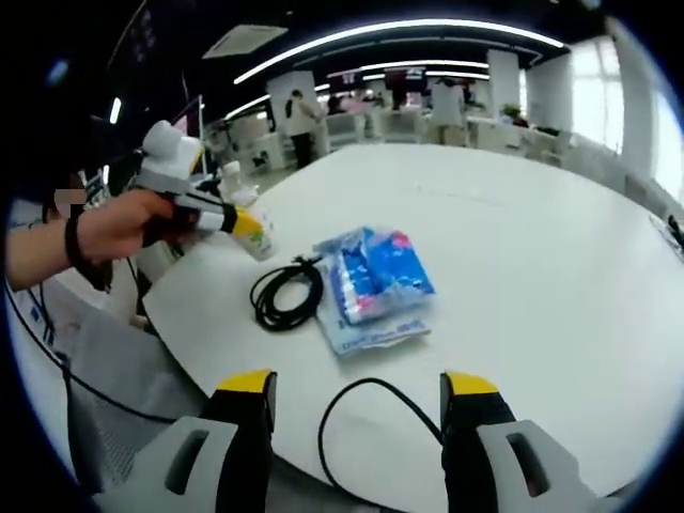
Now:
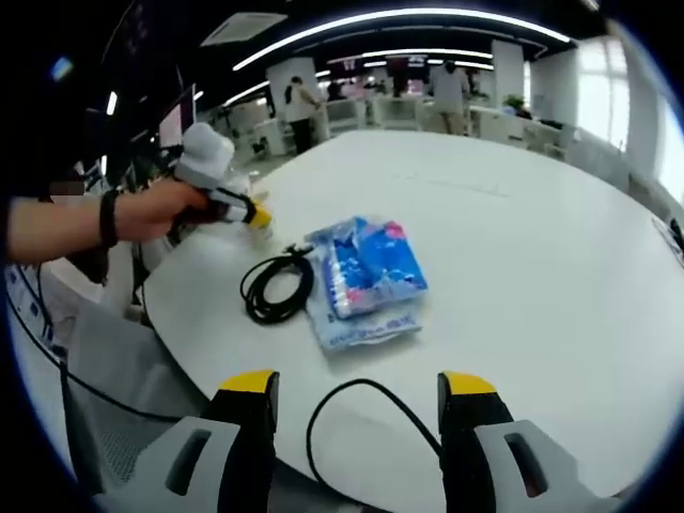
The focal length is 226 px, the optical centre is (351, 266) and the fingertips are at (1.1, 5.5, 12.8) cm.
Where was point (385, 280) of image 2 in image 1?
[395, 285]
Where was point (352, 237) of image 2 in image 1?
[360, 247]
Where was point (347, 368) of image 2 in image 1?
[360, 371]
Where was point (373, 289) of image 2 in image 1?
[382, 295]
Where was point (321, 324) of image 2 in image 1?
[332, 330]
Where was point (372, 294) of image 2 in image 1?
[382, 300]
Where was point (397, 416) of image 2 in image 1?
[405, 417]
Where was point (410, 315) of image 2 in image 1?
[420, 319]
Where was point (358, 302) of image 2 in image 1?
[368, 309]
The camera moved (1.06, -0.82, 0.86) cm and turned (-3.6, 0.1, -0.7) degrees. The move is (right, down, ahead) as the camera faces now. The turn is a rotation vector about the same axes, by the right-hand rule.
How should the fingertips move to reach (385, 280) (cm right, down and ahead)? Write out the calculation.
In image 1: (395, 285)
Lens distortion: small
Without the rotation = (395, 285) rotated by (3.6, -0.1, 0.7) degrees = (394, 271)
Parallax in x = 394 - 385 = 9 px, too small to triangulate
Depth by eye ≈ 22.4 cm
Right of the camera = (x - centre x) * depth / focal length = (385 - 351) * 22.4 / 226 = 3.4 cm
Down from the camera = (y - centre y) * depth / focal length = (280 - 266) * 22.4 / 226 = 1.4 cm
Offset = (right, down, depth) - fingertips = (3.4, 1.4, 22.4) - (1.1, 5.5, 12.8) = (2.3, -4.1, 9.6) cm
Between the fingers? no
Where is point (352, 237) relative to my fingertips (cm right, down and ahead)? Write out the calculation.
In image 1: (360, 247)
Lens distortion: small
Without the rotation = (360, 247) rotated by (3.6, -0.1, 0.7) degrees = (360, 233)
Parallax in x = 360 - 352 = 8 px, too small to triangulate
Depth by eye ≈ 30.6 cm
Right of the camera = (x - centre x) * depth / focal length = (352 - 351) * 30.6 / 226 = 0.1 cm
Down from the camera = (y - centre y) * depth / focal length = (237 - 266) * 30.6 / 226 = -3.9 cm
Offset = (right, down, depth) - fingertips = (0.1, -3.9, 30.6) - (1.1, 5.5, 12.8) = (-1.0, -9.4, 17.8) cm
Between the fingers? no
